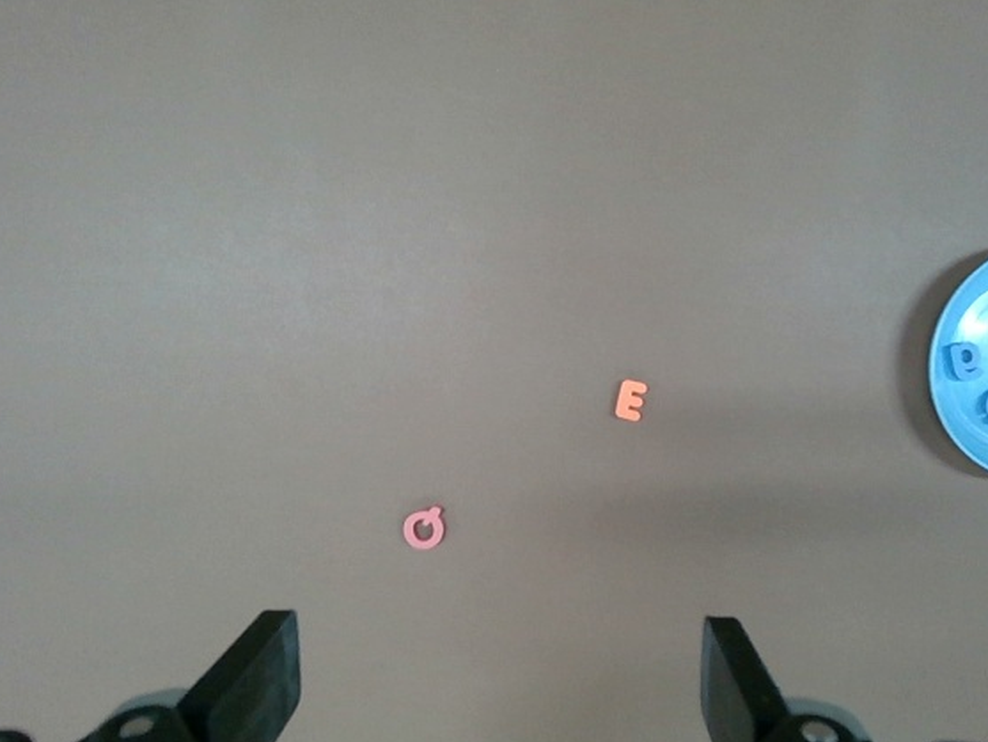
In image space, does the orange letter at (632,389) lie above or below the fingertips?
above
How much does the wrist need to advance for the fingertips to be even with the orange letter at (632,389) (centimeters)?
roughly 40.6 cm
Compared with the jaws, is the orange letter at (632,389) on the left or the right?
right
